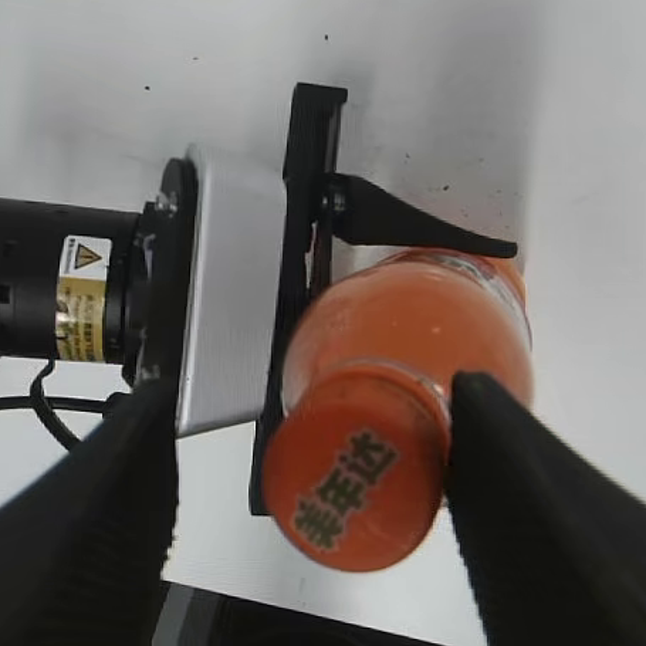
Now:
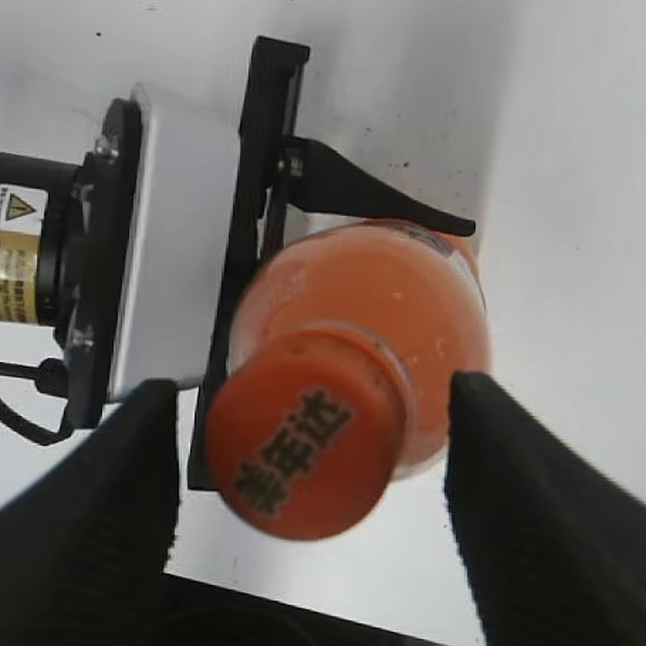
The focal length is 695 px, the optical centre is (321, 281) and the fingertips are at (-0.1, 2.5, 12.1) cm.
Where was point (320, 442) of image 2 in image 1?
[370, 480]
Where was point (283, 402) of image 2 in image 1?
[334, 443]
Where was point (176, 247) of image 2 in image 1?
[232, 291]
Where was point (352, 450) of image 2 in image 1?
[403, 486]
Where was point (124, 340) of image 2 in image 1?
[188, 378]
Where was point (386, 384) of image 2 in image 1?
[428, 420]
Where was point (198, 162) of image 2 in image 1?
[249, 212]
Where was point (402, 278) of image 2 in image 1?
[441, 313]
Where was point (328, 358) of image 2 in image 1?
[373, 399]
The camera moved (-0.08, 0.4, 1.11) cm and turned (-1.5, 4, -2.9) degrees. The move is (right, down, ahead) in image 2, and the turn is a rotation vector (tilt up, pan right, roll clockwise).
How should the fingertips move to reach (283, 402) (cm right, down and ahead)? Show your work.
Match in image 1: (334, 443)
Lens distortion: small, but the shift is too small to rely on once the turn is undone
Estimated depth ≈ 10.3 cm
Right of the camera = (x - centre x) × depth / focal length = (283 - 321) × 10.3 / 695 = -0.6 cm
Down from the camera = (y - centre y) × depth / focal length = (402 - 281) × 10.3 / 695 = 1.8 cm
From the fingertips = (right, down, depth) - fingertips = (-0.6, 1.8, 10.3) - (-0.1, 2.5, 12.1) = (-0.5, -0.7, -1.8) cm
Between the fingers? maybe
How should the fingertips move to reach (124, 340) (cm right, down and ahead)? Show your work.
Match in image 1: (188, 378)
Lens distortion: small
Corrected for the turn = (188, 378) rotated by (1.5, -4, 2.9) degrees = (133, 353)
Parallax in y = 353 - 340 = 13 px
Pixels from centre = 353 - 281 = 72 px
Depth = (focal length × move down - pixels from centre × move ahead) / parallax = (695 × 0.4 - 72 × 1.11) / 13 = (278 - 79.92) / 13 = 198.08 / 13 = 15.2 cm
Right of the camera = (x - centre x) × depth / focal length = (124 - 321) × 15.2 / 695 = -4.3 cm
Down from the camera = (y - centre y) × depth / focal length = (340 - 281) × 15.2 / 695 = 1.3 cm
From the fingertips = (right, down, depth) - fingertips = (-4.3, 1.3, 15.2) - (-0.1, 2.5, 12.1) = (-4.2, -1.2, 3.1) cm
Between the fingers? no
